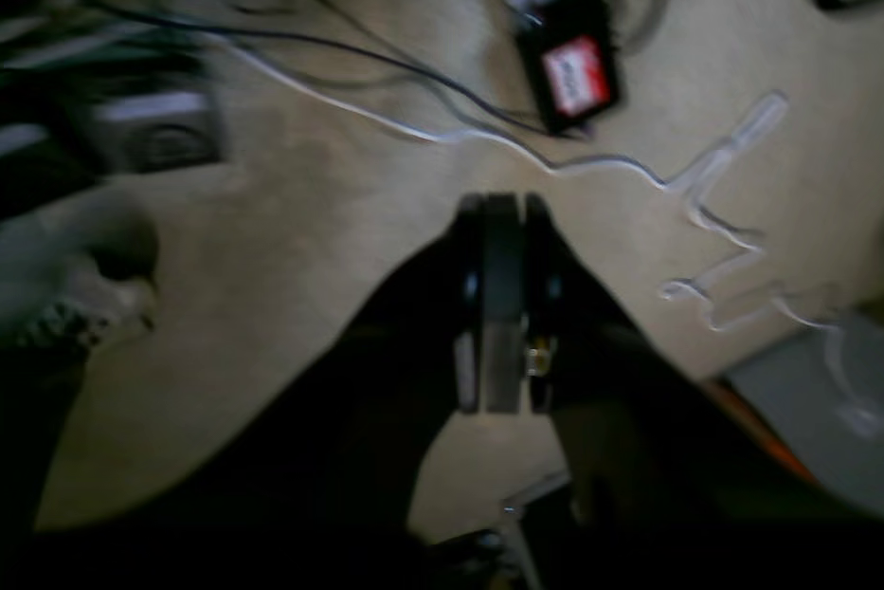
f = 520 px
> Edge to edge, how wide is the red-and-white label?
6 cm.
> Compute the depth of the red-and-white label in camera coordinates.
58 cm.
